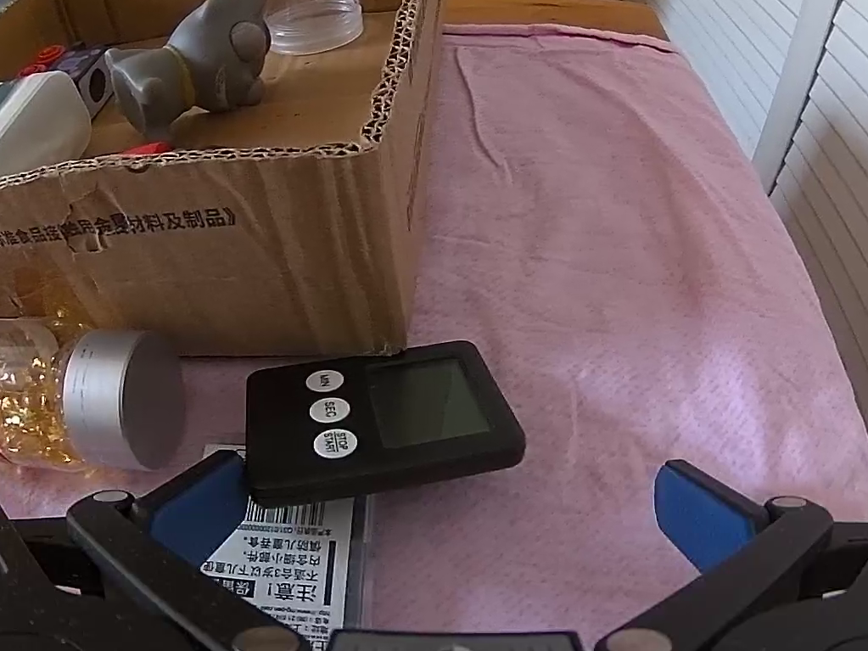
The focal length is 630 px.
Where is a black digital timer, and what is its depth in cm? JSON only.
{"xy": [383, 416], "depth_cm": 15.5}
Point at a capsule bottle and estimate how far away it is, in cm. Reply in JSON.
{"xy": [43, 403], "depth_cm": 14.5}
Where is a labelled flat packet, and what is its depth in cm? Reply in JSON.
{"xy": [298, 569], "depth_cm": 14.2}
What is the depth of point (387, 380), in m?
0.166
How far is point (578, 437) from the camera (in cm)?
17.3
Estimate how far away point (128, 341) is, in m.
0.150
